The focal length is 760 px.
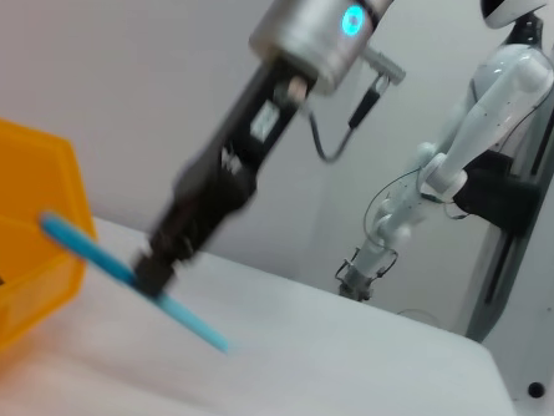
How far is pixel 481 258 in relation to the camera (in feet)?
6.845

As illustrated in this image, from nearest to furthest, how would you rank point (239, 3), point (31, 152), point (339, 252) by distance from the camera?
point (31, 152) → point (239, 3) → point (339, 252)

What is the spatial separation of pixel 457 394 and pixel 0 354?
0.343m

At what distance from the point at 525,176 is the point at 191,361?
1.629 m

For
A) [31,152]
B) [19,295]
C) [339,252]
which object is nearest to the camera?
[19,295]

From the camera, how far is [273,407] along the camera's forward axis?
487mm

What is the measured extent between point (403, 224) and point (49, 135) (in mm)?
1505

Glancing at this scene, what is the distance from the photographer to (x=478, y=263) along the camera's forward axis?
2098 millimetres

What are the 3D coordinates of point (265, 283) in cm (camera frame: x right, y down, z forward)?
(-1.1, 7.4, 74.1)

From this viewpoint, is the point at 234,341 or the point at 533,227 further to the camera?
the point at 533,227

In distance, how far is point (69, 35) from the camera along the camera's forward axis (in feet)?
2.627

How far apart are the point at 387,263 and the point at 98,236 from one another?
4.465 ft

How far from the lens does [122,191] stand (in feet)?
2.713

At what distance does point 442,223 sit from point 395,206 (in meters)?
0.610

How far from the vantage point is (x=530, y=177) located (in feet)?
6.431

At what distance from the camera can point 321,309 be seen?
0.713 meters

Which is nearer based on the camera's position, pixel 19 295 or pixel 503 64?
pixel 19 295

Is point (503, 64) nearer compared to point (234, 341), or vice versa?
point (234, 341)

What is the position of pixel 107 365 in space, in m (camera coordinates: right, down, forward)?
(-0.105, 0.098, 0.478)

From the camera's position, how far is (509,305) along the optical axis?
1.979m

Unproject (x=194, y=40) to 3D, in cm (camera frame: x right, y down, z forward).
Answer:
(-8.5, -17.4, 78.9)

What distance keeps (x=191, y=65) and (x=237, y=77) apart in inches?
1.96

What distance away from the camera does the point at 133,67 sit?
2.626ft
